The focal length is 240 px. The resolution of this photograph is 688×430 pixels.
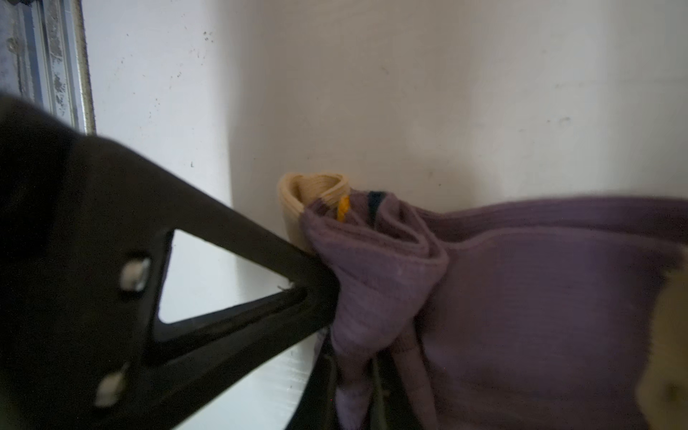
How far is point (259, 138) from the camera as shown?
0.412ft

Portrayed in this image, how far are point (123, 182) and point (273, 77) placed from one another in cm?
9.4

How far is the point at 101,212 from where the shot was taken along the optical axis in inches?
1.67

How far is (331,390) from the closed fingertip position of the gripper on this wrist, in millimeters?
29

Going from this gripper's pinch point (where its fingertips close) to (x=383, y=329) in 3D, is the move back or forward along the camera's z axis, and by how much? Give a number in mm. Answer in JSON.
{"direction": "back", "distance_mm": 18}

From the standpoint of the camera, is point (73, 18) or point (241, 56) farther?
point (73, 18)

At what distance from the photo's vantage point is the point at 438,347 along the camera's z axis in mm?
97

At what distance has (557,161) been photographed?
8.1 centimetres

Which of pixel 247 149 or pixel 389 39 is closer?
pixel 389 39

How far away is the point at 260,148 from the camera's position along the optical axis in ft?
0.414

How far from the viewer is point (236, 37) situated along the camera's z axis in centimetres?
12.6

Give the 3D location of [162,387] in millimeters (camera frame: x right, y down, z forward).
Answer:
(-44, 38, 55)

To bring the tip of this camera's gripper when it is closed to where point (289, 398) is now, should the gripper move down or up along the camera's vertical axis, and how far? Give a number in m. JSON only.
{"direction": "down", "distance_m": 0.049}

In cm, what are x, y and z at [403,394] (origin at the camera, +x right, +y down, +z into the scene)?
(1.3, 4.6, 6.4)

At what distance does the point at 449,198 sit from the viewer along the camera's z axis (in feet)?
0.314

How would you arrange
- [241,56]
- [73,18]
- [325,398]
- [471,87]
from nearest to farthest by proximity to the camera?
1. [325,398]
2. [471,87]
3. [241,56]
4. [73,18]

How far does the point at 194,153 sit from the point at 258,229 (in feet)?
0.358

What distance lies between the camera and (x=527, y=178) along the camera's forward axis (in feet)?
0.279

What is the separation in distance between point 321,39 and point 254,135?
55 mm

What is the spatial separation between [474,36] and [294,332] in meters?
0.115

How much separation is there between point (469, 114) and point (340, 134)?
0.053 m

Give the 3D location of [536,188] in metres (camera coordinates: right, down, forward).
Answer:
(0.064, -0.007, 0.084)

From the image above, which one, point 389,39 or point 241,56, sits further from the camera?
point 241,56

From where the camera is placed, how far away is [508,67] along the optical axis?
0.276 feet

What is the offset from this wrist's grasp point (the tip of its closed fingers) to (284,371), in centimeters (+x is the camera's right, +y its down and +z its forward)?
(-3.7, 3.5, 4.1)

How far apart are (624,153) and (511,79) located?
40 mm

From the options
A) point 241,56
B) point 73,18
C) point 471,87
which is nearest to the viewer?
point 471,87
